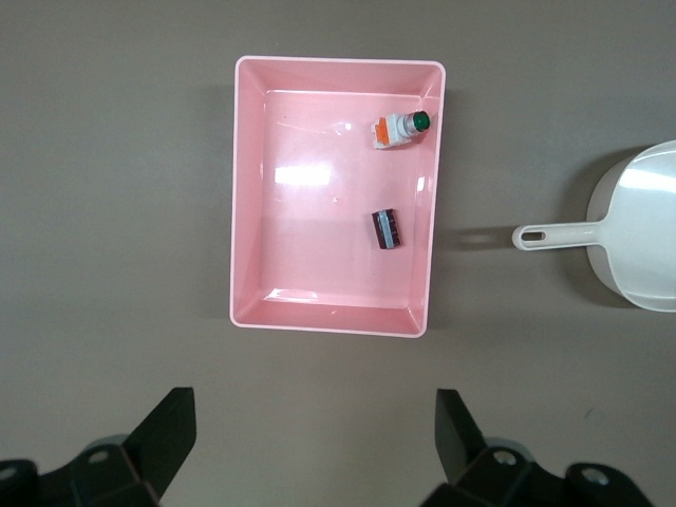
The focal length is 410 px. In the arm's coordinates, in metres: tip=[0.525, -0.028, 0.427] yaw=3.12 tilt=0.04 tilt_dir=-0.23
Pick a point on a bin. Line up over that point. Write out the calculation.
Bin: pixel (317, 244)
Where the gripper would land: (346, 277)
Gap right in the image ≈ -0.041 m
Gap up in the image ≈ 0.048 m
Image right, in the arm's axes = (cos(yaw), sin(yaw)) = (cos(3.12), sin(3.12)) = (-1.000, 0.022)
Image up, in the arm's axes = (-sin(yaw), cos(yaw)) = (-0.022, -1.000)
Move = gap right × image right + gap up × image up = -0.041 × (-1.000, 0.022) + 0.048 × (-0.022, -1.000) = (0.040, -0.049) m
Target = tip + move = (0.525, -0.028) + (0.040, -0.049) = (0.565, -0.077) m
Distance to move = √(0.040² + (-0.049)²) = 0.063 m
Lined up to begin with (within 0.02 m)? 0.063 ≥ 0.02, so no
